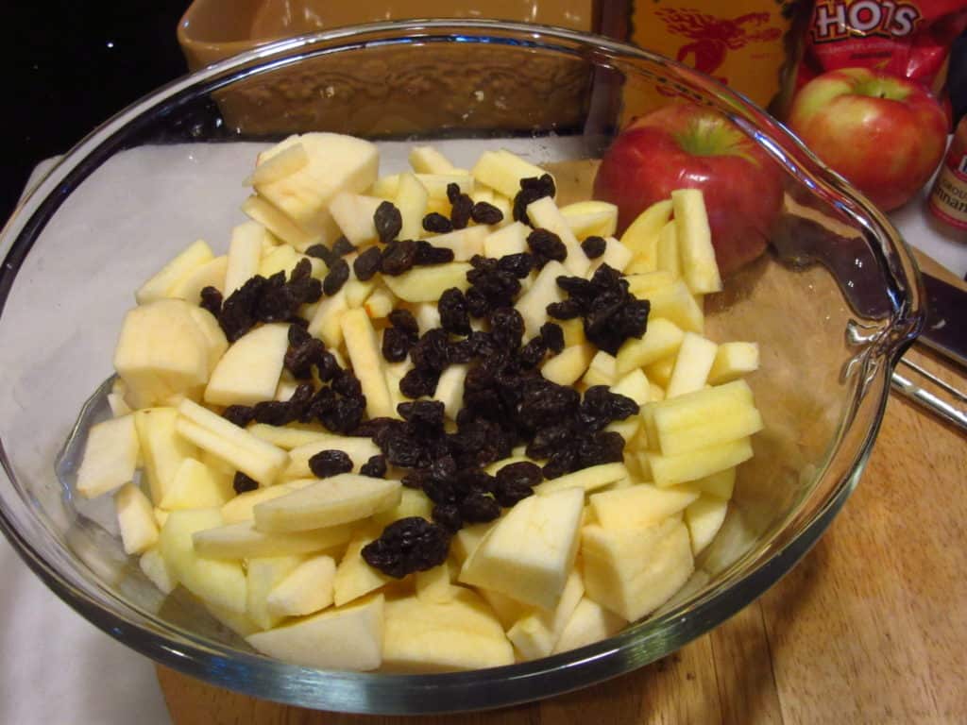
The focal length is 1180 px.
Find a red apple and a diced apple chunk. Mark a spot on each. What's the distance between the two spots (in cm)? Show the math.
Red apple: pixel (701, 167), depth ≈ 53.0 cm
Diced apple chunk: pixel (328, 502), depth ≈ 36.4 cm
Offset across the image ≈ 19.5 cm
Depth offset = 53.0 - 36.4 = 16.6 cm
Straight-line distance = sqrt(offset across the image^2 + depth offset^2) = sqrt(19.5^2 + 16.6^2) = 25.6 cm
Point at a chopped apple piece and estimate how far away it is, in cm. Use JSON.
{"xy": [264, 540], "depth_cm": 37.2}
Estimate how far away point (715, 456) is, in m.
0.393
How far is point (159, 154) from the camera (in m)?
0.518
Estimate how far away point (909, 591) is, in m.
0.459
